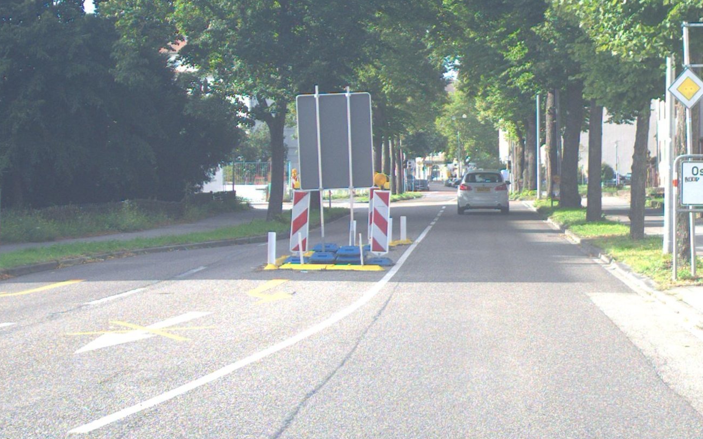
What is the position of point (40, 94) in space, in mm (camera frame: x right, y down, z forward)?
(-9644, -3842, 57210)

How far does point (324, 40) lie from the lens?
4819cm

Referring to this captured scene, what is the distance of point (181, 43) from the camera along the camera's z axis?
59496 mm

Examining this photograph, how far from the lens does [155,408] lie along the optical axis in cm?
1242

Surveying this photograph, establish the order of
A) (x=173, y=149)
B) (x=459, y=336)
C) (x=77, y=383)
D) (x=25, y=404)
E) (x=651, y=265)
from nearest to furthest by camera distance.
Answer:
1. (x=25, y=404)
2. (x=77, y=383)
3. (x=459, y=336)
4. (x=651, y=265)
5. (x=173, y=149)

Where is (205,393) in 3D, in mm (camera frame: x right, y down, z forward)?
(-1039, 1232, 13193)

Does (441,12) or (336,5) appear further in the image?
(441,12)

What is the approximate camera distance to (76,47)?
5749 cm

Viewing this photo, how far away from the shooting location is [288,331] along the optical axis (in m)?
18.5

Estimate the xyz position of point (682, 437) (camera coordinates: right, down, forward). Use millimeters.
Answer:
(2055, 1345, 11425)

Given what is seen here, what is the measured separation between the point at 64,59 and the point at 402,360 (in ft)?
141

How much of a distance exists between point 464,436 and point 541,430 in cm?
60

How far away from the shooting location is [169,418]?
11.8m

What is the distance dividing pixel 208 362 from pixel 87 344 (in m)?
1.77

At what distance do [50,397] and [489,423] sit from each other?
3.12 meters

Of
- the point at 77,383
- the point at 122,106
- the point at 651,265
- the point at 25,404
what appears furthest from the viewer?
the point at 122,106

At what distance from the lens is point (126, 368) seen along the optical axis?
14.7m

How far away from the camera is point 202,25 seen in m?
51.0

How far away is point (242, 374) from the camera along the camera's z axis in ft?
47.5

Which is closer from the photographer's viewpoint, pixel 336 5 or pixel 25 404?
pixel 25 404

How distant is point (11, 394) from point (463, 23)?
5346 cm

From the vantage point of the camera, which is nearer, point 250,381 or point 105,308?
point 250,381

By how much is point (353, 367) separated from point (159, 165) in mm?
46224
